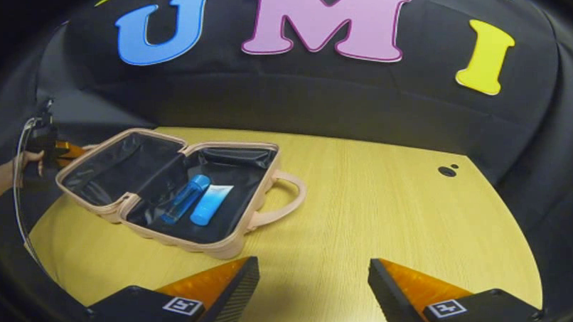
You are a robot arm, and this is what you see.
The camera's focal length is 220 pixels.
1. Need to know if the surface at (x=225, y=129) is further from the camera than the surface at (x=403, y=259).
yep
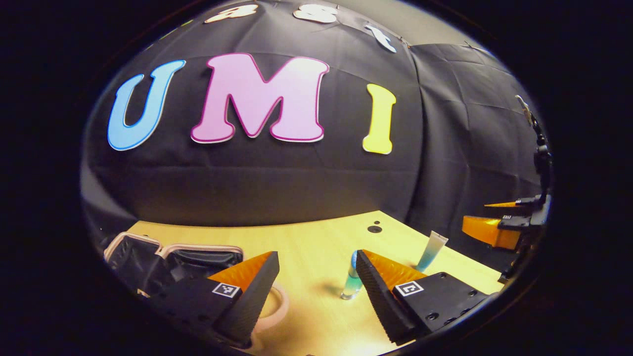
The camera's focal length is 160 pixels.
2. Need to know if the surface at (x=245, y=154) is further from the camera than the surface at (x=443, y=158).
nope
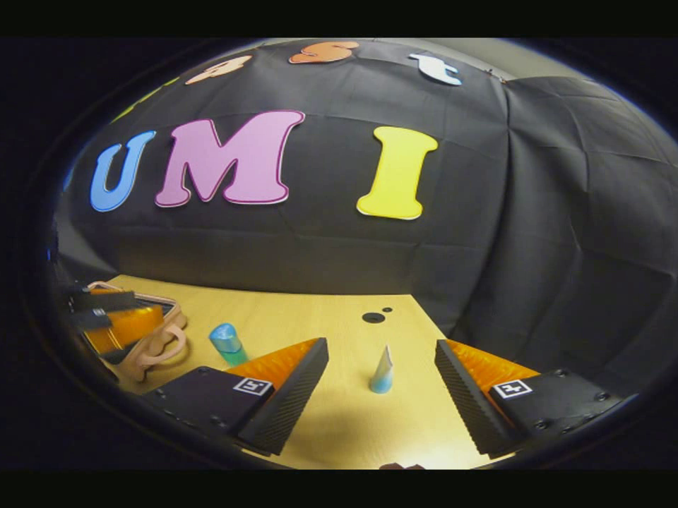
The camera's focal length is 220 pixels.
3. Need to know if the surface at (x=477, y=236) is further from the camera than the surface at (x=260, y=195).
yep
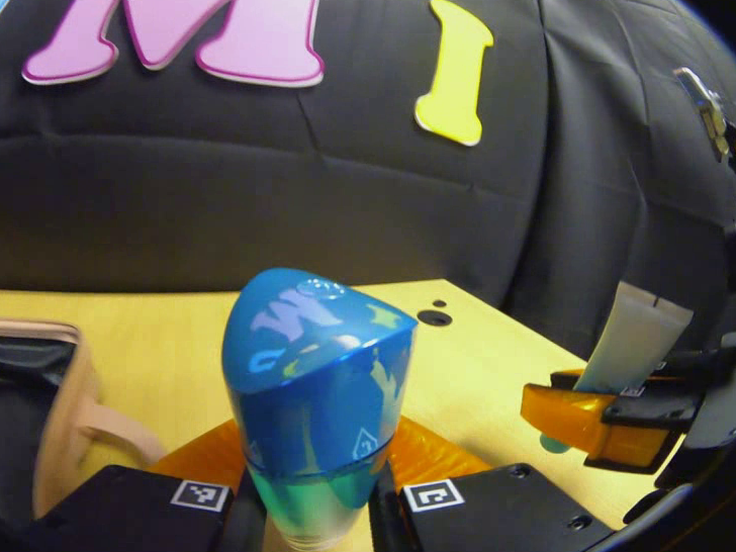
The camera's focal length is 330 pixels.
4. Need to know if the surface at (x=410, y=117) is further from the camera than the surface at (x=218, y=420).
yep
